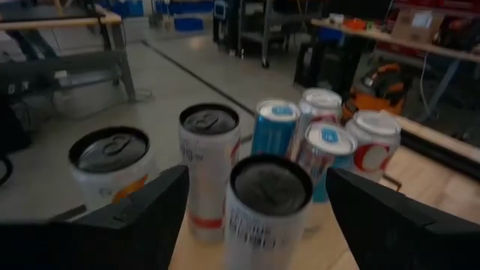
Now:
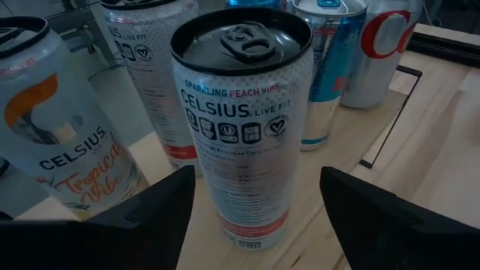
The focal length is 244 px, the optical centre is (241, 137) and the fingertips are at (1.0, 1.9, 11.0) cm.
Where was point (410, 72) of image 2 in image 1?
[394, 180]
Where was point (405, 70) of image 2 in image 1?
[389, 179]
